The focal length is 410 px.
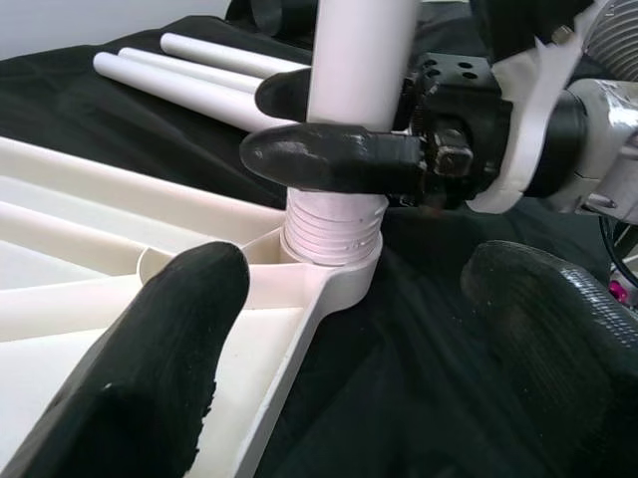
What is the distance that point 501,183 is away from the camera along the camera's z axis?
162 mm

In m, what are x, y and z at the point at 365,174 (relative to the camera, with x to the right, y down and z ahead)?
(0.017, -0.025, 0.158)

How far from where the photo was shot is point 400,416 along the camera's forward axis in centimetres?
18.5

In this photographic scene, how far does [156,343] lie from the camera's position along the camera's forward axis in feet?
0.199

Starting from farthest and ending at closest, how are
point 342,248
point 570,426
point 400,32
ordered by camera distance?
point 342,248, point 400,32, point 570,426

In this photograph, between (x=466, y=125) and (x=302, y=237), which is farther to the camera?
(x=302, y=237)

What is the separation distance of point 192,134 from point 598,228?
34.2 centimetres

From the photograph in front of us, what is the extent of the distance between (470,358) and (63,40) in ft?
1.876

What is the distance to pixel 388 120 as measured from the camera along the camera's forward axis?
17.2cm

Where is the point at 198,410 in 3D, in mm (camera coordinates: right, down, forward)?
(-22, 30, 69)

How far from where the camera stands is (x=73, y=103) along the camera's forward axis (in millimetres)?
396

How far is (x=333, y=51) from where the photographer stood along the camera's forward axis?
0.514ft

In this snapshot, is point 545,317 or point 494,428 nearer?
point 545,317

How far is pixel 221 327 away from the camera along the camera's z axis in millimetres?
81

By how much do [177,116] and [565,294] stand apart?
0.376 metres

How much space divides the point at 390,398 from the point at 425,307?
2.54 inches

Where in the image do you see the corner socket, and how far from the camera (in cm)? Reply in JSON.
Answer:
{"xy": [335, 263], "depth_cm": 21.0}

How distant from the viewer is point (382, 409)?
0.616 feet
